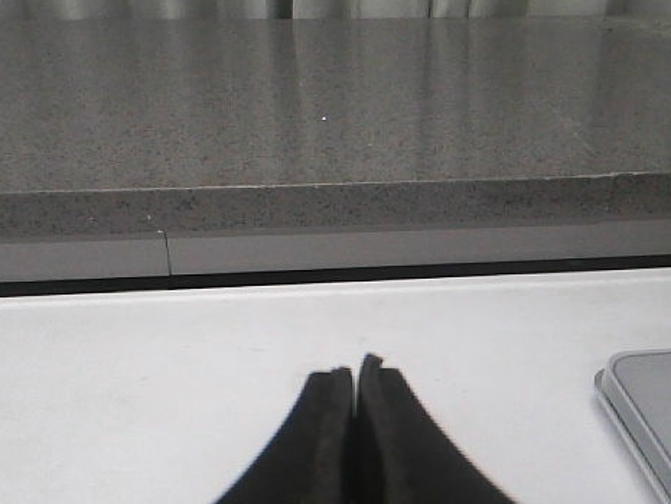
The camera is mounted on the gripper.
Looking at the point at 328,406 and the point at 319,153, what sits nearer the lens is the point at 328,406.
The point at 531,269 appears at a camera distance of 0.632 meters.
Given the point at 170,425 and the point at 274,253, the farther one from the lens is the point at 274,253.
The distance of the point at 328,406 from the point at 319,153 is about 0.531 meters.
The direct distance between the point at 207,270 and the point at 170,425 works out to 0.170 meters.
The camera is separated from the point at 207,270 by 0.607 meters.
